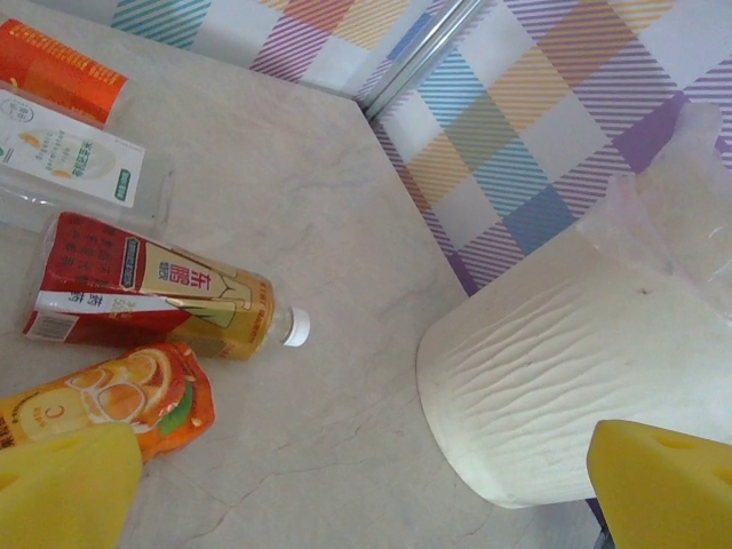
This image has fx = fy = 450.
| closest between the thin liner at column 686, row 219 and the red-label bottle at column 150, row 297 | the red-label bottle |
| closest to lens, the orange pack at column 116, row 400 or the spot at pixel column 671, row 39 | the orange pack at column 116, row 400 |
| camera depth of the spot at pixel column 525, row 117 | 64 cm |
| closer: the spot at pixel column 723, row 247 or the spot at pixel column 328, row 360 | the spot at pixel column 723, row 247 |
